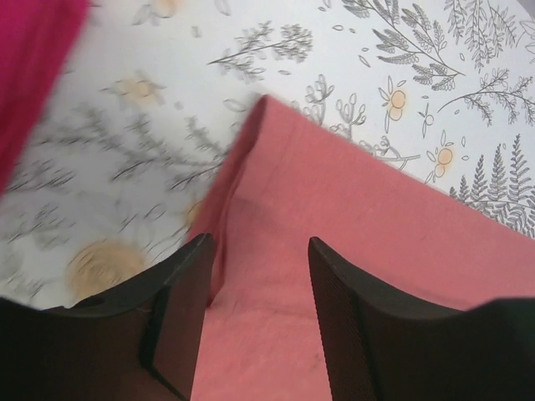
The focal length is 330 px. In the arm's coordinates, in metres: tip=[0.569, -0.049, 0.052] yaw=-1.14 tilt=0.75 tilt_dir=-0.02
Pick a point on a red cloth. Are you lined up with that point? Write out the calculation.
Red cloth: pixel (39, 29)
Spot straight below the gripper: (236, 224)
Gap right in the image ≈ -0.081 m
Gap up in the image ≈ 0.088 m
Image right, in the arm's axes = (cos(yaw), sin(yaw)) = (cos(-1.14), sin(-1.14)) = (0.418, -0.909)
Image up, in the arm's axes = (-sin(yaw), cos(yaw)) = (0.909, 0.418)
Move = gap right × image right + gap up × image up = -0.081 × (0.418, -0.909) + 0.088 × (0.909, 0.418) = (0.046, 0.110) m
Goal = tip + move = (0.569, -0.049) + (0.046, 0.110) = (0.615, 0.061) m
Length of the move = √(0.046² + 0.110²) = 0.119 m
Lined up (within 0.02 m)? 0.119 ≥ 0.02, so no
